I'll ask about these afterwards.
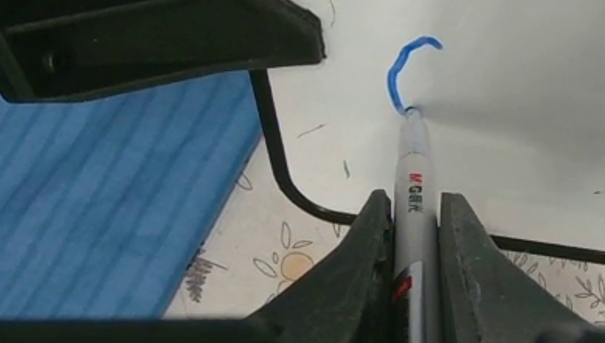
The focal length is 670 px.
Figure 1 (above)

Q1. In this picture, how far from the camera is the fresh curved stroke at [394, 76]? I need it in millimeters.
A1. The distance between the lens and the fresh curved stroke at [394, 76] is 188 mm.

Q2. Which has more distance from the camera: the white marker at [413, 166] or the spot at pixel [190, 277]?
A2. Measured from the camera, the farther of the spot at pixel [190, 277] and the white marker at [413, 166] is the spot at pixel [190, 277].

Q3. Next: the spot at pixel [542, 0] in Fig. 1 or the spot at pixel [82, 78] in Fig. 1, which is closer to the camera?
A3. Out of the spot at pixel [542, 0] in Fig. 1 and the spot at pixel [82, 78] in Fig. 1, closest to the camera is the spot at pixel [542, 0] in Fig. 1.

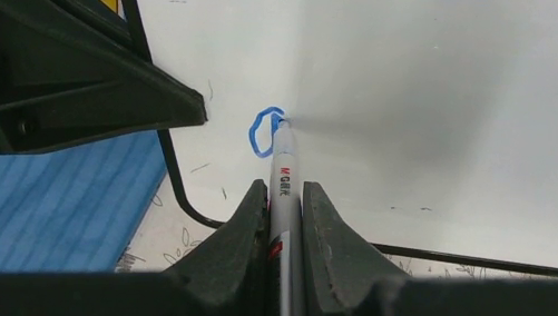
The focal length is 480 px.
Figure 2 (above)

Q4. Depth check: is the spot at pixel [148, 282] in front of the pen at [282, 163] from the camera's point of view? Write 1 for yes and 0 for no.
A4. 1

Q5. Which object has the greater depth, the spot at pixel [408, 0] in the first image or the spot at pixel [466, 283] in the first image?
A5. Given the spot at pixel [408, 0] in the first image and the spot at pixel [466, 283] in the first image, the farther one from the lens is the spot at pixel [408, 0] in the first image.

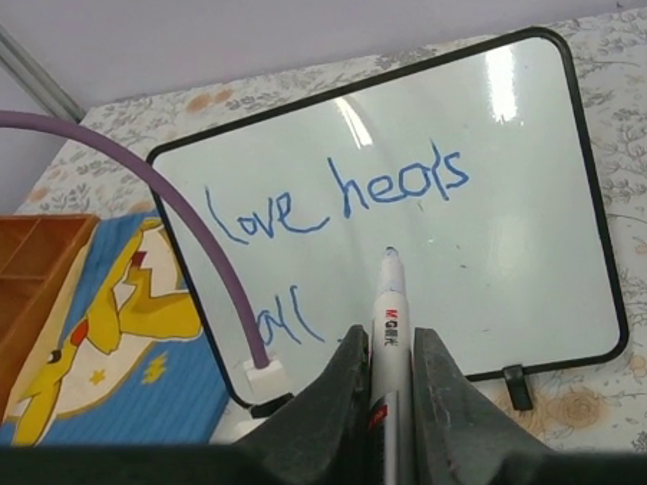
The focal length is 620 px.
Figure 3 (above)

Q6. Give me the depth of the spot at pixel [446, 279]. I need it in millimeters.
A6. The camera is separated from the spot at pixel [446, 279] by 400 mm.

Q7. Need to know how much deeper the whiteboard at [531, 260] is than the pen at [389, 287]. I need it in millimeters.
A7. Relative to the camera, the whiteboard at [531, 260] is deeper than the pen at [389, 287] by 210 mm.

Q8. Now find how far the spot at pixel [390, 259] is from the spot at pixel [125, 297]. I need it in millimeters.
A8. Measured in 3D, the distance from the spot at pixel [125, 297] to the spot at pixel [390, 259] is 519 mm.

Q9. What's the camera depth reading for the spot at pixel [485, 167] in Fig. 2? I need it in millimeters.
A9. The camera's distance to the spot at pixel [485, 167] in Fig. 2 comes out to 185 mm.

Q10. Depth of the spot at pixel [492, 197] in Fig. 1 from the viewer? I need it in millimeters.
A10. Along the camera's viewing axis, the spot at pixel [492, 197] in Fig. 1 is 206 mm out.

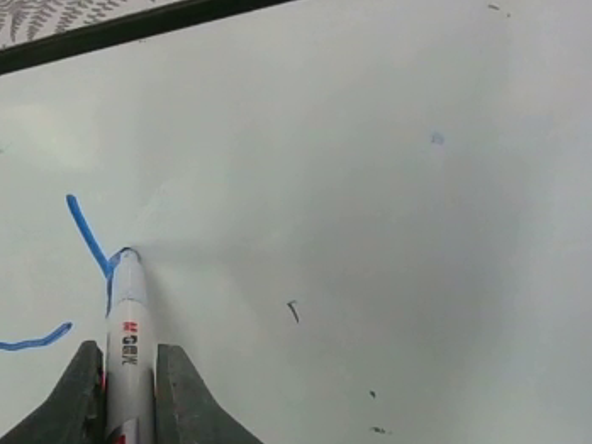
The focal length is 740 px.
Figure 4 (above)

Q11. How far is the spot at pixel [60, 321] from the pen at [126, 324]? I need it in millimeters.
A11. In the real scene, the spot at pixel [60, 321] and the pen at [126, 324] are separated by 66 mm, point to point.

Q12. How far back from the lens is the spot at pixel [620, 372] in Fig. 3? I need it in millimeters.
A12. The depth at the spot at pixel [620, 372] in Fig. 3 is 398 mm.

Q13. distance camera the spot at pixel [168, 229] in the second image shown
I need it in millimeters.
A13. The range from the camera to the spot at pixel [168, 229] in the second image shown is 275 mm.

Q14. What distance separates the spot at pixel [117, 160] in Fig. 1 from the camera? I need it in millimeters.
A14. The spot at pixel [117, 160] in Fig. 1 is at a depth of 279 mm.

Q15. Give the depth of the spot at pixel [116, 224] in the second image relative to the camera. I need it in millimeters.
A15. The spot at pixel [116, 224] in the second image is at a depth of 269 mm.

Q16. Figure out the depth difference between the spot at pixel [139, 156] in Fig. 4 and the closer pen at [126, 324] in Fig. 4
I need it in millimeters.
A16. The additional distance from the camera to the spot at pixel [139, 156] in Fig. 4, beyond the pen at [126, 324] in Fig. 4, is 36 mm.

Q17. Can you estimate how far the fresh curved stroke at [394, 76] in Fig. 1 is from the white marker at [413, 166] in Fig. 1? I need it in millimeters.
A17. Going straight from the white marker at [413, 166] in Fig. 1 to the fresh curved stroke at [394, 76] in Fig. 1 covers 35 mm.

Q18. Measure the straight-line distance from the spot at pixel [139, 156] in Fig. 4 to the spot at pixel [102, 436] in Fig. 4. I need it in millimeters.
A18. Taking depth into account, the spot at pixel [139, 156] in Fig. 4 and the spot at pixel [102, 436] in Fig. 4 are 88 mm apart.

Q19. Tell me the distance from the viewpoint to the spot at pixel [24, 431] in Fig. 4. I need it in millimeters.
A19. The camera sees the spot at pixel [24, 431] in Fig. 4 at a depth of 89 mm.

